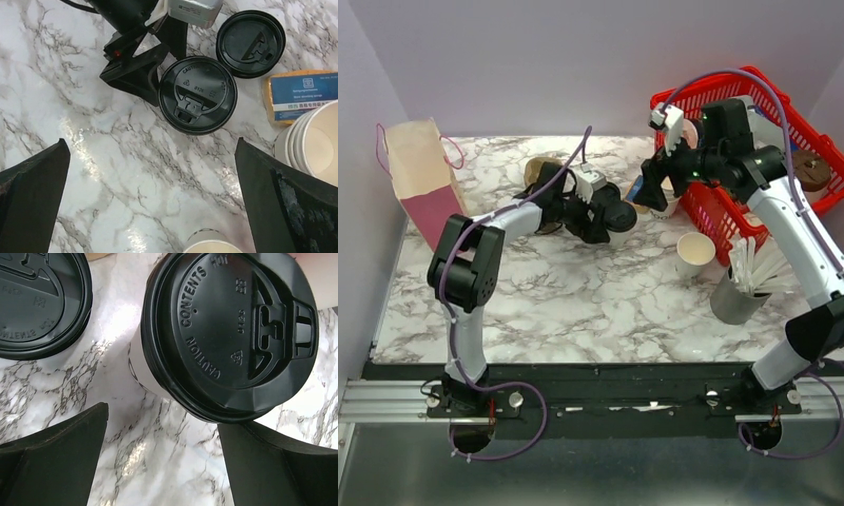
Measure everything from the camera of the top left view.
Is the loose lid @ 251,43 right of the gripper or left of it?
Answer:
Right.
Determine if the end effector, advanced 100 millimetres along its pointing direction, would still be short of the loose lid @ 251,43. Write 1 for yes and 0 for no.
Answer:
1
